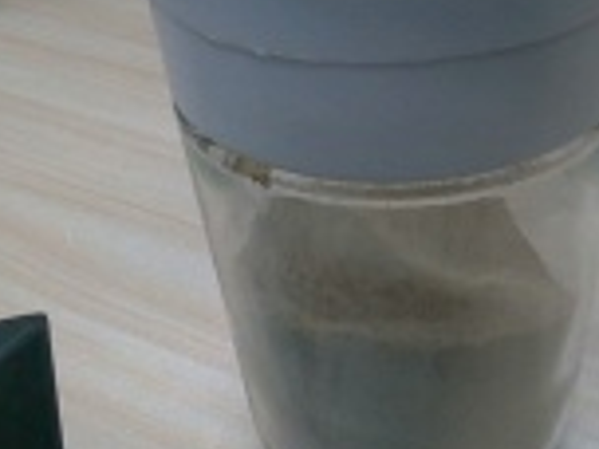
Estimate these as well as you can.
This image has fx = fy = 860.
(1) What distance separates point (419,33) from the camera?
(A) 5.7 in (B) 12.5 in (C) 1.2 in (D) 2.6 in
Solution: (D) 2.6 in
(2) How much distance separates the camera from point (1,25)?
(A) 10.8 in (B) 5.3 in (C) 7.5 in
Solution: (A) 10.8 in
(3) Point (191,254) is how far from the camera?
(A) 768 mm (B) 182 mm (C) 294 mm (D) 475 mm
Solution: (B) 182 mm
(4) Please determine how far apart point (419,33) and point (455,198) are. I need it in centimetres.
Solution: 1.8 cm
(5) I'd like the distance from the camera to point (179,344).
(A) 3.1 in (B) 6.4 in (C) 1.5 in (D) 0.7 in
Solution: (B) 6.4 in
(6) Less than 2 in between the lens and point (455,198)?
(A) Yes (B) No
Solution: (B) No
